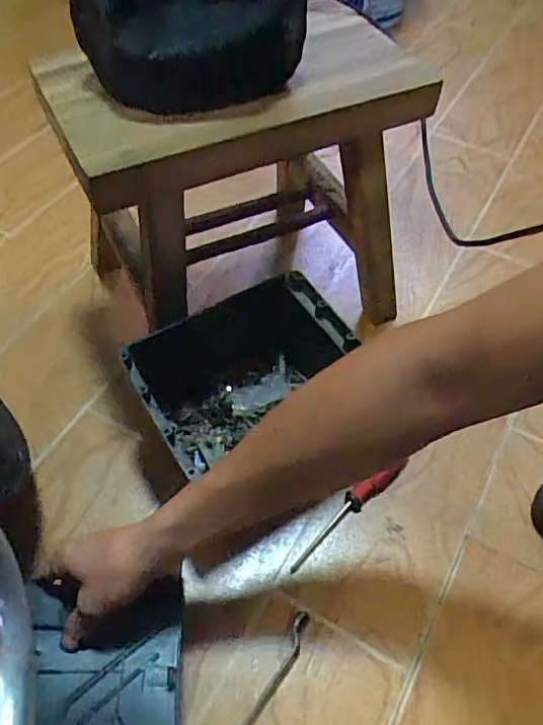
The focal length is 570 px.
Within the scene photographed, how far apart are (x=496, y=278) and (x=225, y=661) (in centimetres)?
67.6

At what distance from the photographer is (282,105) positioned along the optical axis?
519 millimetres

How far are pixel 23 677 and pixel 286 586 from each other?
369mm

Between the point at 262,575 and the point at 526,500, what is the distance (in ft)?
0.987

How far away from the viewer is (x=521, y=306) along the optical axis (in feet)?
1.140

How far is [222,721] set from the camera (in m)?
0.512

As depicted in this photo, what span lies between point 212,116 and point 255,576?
1.470 ft

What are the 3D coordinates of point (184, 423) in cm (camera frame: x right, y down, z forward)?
(-10.0, 7.0, 65.7)

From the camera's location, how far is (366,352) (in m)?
0.393

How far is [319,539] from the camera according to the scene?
61.0 cm

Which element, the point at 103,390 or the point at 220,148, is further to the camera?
the point at 103,390

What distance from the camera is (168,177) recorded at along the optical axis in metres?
0.496

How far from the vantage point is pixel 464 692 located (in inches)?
21.13

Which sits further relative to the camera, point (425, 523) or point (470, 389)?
point (425, 523)

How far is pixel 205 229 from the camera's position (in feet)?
2.483

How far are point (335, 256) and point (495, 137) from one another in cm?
52.4

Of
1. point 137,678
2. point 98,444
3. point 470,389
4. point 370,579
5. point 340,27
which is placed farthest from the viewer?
point 340,27

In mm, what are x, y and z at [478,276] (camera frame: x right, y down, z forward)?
(316, -131, 881)

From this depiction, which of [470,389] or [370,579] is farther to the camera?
[370,579]

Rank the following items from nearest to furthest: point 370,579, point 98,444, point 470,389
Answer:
point 470,389, point 370,579, point 98,444

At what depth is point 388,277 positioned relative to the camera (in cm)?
78.1

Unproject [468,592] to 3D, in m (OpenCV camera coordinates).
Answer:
(0.202, 0.236, 0.589)

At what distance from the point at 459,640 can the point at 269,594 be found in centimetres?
19.1
